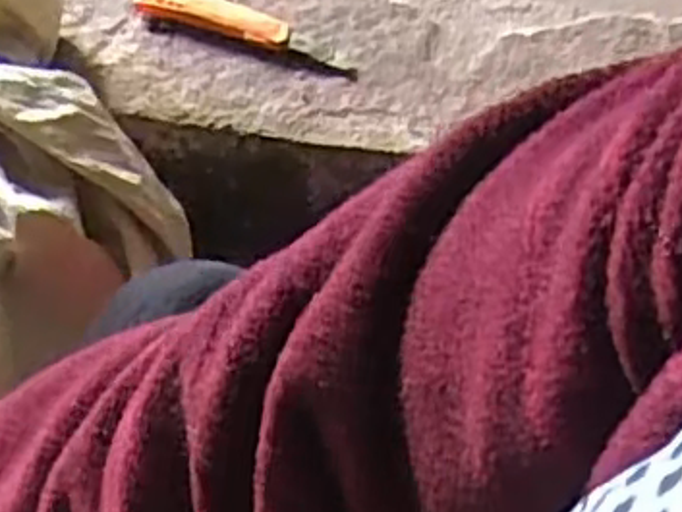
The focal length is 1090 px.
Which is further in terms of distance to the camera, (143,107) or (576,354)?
(143,107)

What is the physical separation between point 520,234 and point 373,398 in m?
0.061

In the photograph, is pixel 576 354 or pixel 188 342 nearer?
pixel 576 354

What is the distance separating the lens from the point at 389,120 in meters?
0.870

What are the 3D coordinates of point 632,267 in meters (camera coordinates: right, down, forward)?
(0.054, 0.002, 0.209)

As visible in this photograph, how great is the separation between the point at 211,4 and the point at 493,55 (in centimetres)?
24.8

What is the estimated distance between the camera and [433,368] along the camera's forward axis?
26.7 cm

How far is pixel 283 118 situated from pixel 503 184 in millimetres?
617

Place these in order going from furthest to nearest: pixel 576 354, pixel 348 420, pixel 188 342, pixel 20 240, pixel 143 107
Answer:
1. pixel 143 107
2. pixel 20 240
3. pixel 188 342
4. pixel 348 420
5. pixel 576 354

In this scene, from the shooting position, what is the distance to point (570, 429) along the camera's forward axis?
229mm

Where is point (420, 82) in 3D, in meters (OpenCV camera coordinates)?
(0.063, -0.141, 0.885)

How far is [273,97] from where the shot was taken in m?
0.888

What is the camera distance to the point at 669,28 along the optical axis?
92.2 centimetres

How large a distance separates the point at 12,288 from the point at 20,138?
0.369 ft

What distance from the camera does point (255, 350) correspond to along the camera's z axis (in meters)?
0.318

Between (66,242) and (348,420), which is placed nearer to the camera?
(348,420)

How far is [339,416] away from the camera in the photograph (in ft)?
0.935

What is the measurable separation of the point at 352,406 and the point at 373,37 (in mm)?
672

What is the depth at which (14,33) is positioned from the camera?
90.6 cm

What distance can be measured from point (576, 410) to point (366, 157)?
2.133 ft

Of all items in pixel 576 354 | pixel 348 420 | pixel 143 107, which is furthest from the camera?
pixel 143 107

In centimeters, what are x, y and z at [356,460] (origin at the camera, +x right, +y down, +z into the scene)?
(0.3, 5.2, 28.6)

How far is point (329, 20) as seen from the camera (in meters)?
0.938
